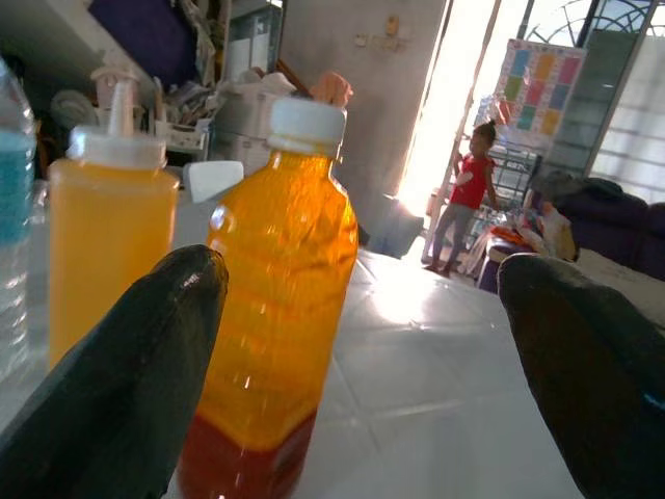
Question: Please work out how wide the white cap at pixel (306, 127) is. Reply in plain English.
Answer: A grasp on the white cap at pixel (306, 127) requires a jaw opening of about 1.9 centimetres.

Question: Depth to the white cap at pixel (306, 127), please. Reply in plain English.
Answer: The white cap at pixel (306, 127) has a depth from the camera of 15.5 centimetres.

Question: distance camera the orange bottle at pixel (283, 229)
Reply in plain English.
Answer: From where the picture was taken, the orange bottle at pixel (283, 229) is about 14.8 centimetres away.

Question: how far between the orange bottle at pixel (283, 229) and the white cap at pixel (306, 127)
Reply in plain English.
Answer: The orange bottle at pixel (283, 229) and the white cap at pixel (306, 127) are 3.9 centimetres apart.

